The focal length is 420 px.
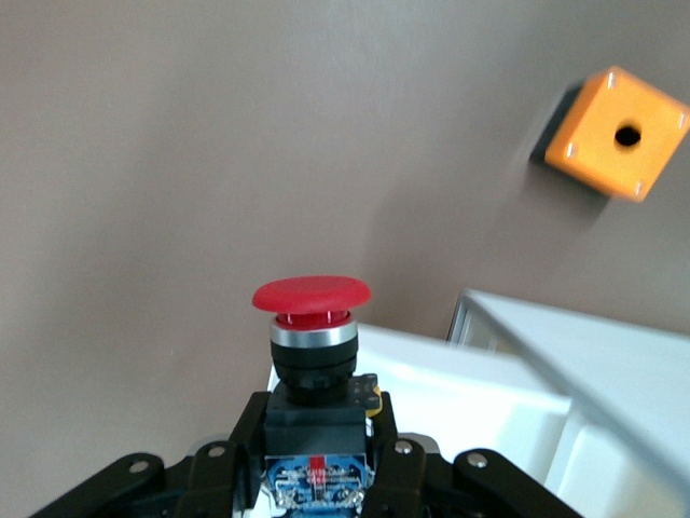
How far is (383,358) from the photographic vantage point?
0.233 meters

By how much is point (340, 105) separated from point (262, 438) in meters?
0.312

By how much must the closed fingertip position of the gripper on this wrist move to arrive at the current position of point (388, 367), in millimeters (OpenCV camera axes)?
(33, -1, 67)

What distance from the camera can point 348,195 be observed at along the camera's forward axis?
39.3cm

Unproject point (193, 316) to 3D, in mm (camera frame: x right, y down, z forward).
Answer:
(-154, 56, 417)

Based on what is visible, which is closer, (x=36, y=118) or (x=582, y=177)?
(x=582, y=177)

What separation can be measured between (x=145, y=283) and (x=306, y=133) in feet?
0.706

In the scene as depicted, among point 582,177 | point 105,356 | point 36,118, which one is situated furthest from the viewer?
point 105,356

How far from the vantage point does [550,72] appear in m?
0.368

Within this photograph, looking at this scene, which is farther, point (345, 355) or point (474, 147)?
point (474, 147)

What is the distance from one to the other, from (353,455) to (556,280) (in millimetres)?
347

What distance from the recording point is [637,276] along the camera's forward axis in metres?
0.405

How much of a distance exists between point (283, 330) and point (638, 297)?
1.366 feet

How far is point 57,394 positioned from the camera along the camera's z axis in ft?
1.421

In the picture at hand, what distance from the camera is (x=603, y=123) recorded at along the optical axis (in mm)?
318

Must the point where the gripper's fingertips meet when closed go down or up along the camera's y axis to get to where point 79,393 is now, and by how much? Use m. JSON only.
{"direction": "down", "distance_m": 0.079}

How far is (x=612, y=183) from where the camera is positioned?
0.329m

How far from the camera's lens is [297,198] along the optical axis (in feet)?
1.294

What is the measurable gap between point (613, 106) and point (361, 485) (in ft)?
1.083

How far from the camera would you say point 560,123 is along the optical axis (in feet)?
1.229

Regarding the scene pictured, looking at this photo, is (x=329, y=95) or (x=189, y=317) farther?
(x=189, y=317)

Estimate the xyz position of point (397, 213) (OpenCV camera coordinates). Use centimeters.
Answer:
(4.7, -4.5, 39.6)

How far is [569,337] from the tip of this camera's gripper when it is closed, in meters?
0.225

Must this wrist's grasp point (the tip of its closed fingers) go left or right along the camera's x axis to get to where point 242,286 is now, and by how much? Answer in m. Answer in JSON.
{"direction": "left", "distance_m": 0.094}

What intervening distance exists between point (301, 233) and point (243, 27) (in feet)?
0.618

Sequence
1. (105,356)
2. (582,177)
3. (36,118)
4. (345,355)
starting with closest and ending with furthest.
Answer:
(345,355)
(582,177)
(36,118)
(105,356)

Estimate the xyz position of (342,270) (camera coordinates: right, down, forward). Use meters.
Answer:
(-0.005, 0.009, 0.408)
